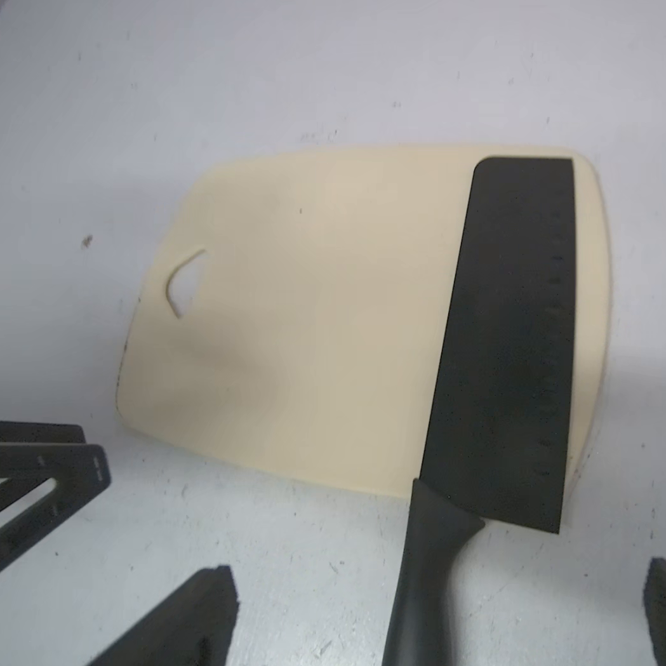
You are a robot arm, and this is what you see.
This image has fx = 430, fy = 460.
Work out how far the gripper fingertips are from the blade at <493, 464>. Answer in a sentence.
The Euclidean distance from the gripper fingertips to the blade at <493, 464> is 4.2 inches.
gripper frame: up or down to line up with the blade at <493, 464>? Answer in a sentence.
In gripper coordinates, pointing straight at the blade at <493, 464> requires the gripper to move down.
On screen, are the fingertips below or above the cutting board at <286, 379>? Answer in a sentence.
In the camera image, the fingertips are below the cutting board at <286, 379>.
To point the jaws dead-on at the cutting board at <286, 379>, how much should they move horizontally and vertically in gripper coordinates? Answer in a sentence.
The in-plane displacement from the gripper axis to the cutting board at <286, 379> amounts to 2.5 inches to the left and 1.7 inches down.
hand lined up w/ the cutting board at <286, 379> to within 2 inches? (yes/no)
No.
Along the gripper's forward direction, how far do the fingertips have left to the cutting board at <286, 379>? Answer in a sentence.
The forward offset of the cutting board at <286, 379> from the gripper's fingertips along the gripper's pointing direction is 5.5 inches.
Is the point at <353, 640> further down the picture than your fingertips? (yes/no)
Yes.
